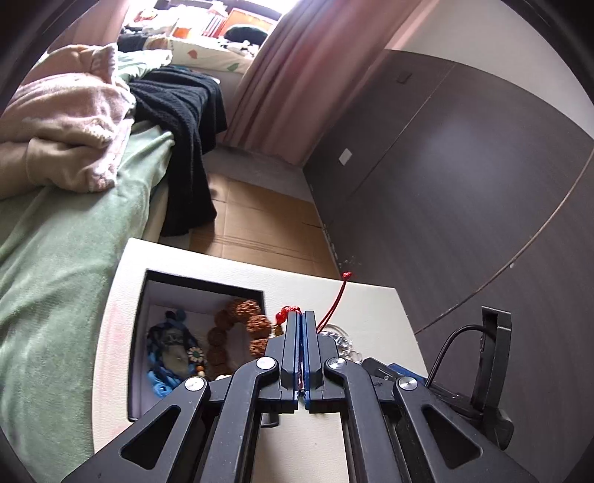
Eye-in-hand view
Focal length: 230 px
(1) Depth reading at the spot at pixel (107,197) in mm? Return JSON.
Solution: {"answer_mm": 223}
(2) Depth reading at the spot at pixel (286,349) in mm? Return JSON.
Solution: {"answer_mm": 91}
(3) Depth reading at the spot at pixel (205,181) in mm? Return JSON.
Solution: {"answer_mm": 665}
